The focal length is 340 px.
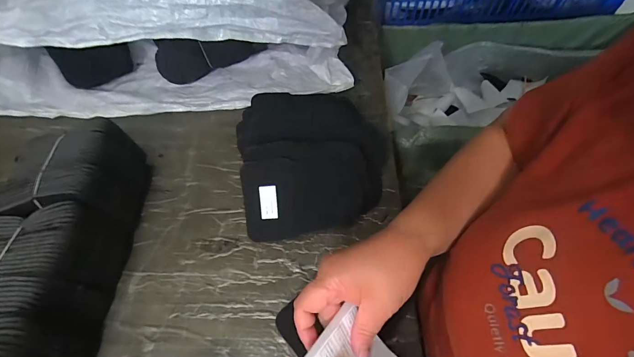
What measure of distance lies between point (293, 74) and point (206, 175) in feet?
0.78

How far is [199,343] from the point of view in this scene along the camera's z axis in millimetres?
370

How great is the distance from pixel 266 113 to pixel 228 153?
0.301 feet

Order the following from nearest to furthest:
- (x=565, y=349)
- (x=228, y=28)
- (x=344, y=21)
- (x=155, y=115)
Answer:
(x=565, y=349), (x=228, y=28), (x=155, y=115), (x=344, y=21)

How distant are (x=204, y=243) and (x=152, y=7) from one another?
28.3 centimetres

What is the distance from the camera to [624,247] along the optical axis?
7.42 inches

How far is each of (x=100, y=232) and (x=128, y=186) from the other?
0.07 metres

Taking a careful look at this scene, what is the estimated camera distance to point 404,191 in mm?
746

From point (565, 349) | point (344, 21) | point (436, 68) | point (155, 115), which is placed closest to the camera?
point (565, 349)

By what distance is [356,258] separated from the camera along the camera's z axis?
11.27 inches

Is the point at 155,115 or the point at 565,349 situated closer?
the point at 565,349

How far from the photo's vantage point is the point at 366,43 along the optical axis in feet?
2.02

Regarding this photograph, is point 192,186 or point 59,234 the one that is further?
point 192,186

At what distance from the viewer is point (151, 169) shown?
0.49 meters

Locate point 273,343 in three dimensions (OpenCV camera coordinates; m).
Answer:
(-0.049, 0.183, 0.367)

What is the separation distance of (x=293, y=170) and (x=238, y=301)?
0.557ft

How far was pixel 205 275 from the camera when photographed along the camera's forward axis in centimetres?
41.0

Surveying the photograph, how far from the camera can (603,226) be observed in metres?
0.20

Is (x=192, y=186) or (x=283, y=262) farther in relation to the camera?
(x=192, y=186)

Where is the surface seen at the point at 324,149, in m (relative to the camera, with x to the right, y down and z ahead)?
(0.008, -0.036, 0.424)

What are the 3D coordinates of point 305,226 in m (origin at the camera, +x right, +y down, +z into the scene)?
(-0.016, 0.061, 0.422)

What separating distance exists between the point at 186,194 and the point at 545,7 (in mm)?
939

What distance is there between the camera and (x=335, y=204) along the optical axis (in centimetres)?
43.6
